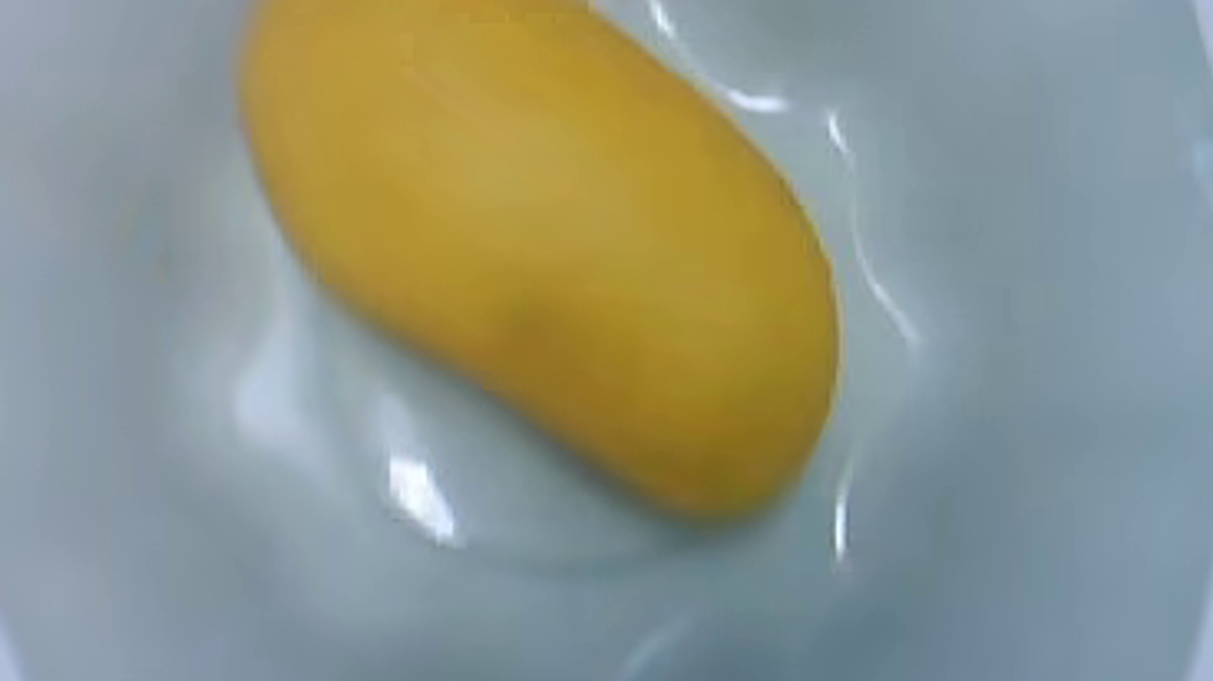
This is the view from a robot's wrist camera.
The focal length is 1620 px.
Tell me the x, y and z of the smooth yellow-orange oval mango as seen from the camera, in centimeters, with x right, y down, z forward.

(-1.5, -3.1, 23.9)

